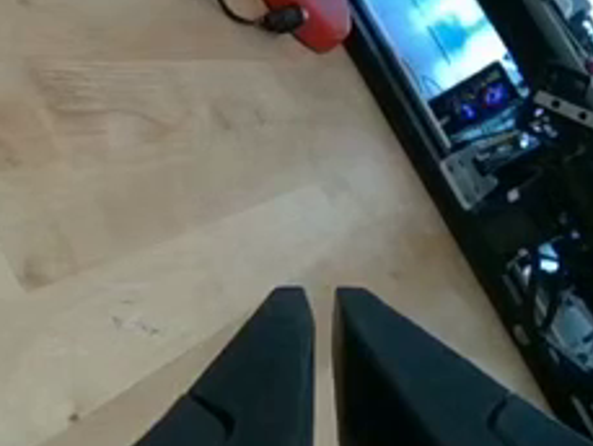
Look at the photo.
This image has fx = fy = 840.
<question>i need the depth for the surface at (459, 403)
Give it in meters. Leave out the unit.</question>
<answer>0.075</answer>
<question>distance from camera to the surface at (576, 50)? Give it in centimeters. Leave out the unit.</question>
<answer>107.0</answer>
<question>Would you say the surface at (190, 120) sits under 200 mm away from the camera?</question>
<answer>No.</answer>
